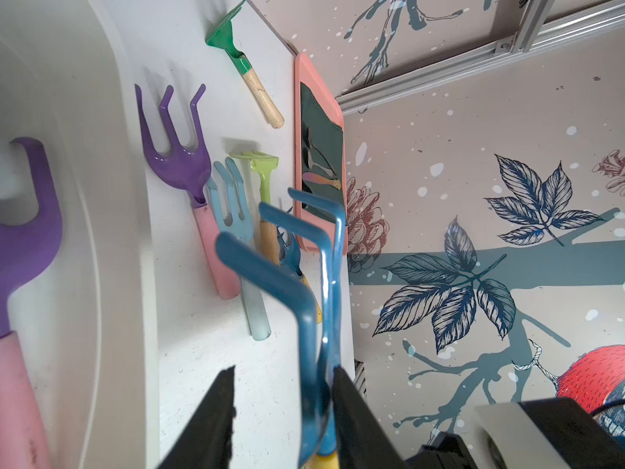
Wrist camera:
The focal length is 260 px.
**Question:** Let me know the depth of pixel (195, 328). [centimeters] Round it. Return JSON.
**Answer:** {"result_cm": 26}

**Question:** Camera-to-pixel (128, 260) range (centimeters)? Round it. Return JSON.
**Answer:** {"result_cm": 14}

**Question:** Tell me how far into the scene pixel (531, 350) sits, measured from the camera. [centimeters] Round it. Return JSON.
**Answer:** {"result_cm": 66}

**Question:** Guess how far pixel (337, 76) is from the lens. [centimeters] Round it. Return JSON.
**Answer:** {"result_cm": 71}

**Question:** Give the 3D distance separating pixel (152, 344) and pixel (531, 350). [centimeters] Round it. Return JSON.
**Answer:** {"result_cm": 80}

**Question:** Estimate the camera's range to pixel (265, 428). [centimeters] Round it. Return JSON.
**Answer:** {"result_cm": 36}

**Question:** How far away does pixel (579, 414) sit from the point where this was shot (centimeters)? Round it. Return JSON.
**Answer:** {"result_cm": 14}

